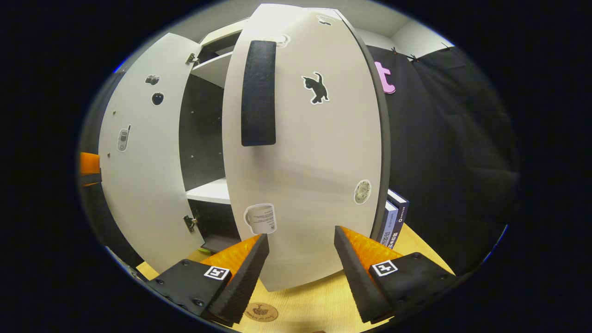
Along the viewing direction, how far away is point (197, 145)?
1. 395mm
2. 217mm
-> 1.
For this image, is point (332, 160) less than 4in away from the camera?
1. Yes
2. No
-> 2.
